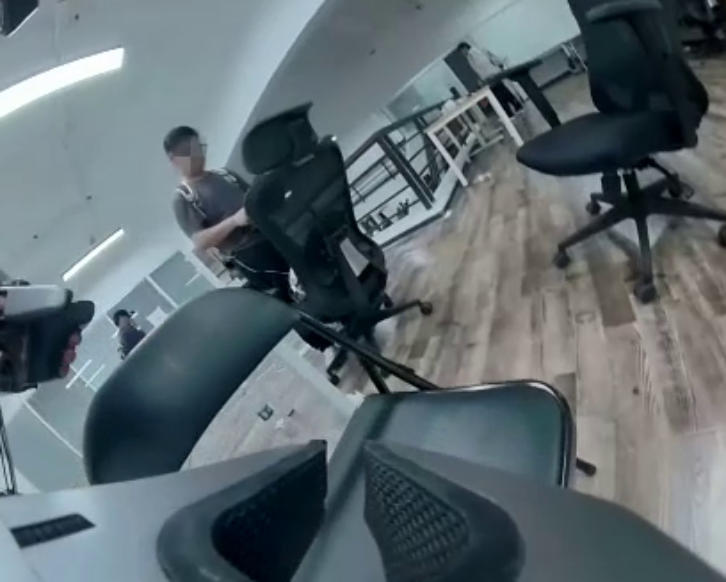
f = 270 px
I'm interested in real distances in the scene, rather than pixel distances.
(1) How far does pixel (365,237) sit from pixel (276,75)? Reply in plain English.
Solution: Pixel (276,75) and pixel (365,237) sit about 89.9 in from each other.
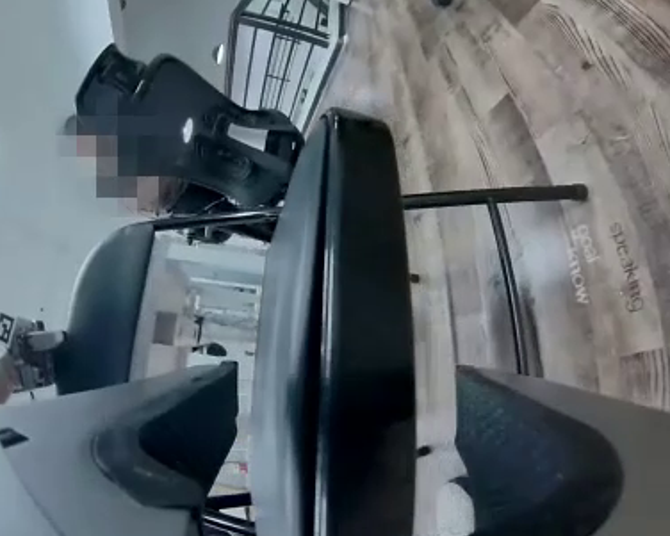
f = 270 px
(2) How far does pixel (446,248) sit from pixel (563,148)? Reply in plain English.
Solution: Pixel (563,148) and pixel (446,248) sit about 13.5 in from each other.
